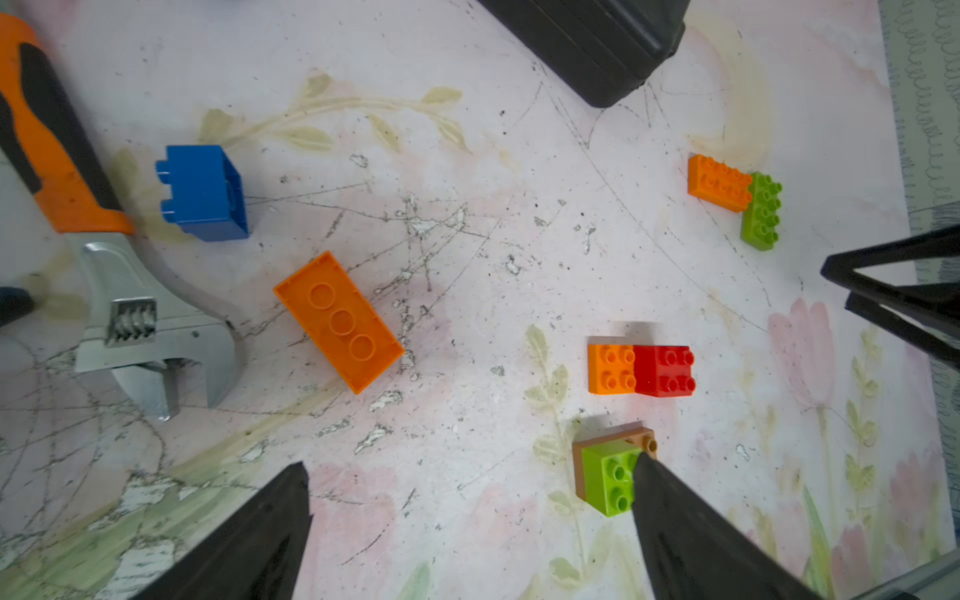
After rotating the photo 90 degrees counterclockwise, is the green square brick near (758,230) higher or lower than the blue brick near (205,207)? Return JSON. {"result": "higher"}
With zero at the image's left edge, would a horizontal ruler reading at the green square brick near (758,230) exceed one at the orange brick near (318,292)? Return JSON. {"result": "yes"}
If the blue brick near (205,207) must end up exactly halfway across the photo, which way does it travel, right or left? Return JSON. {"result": "right"}
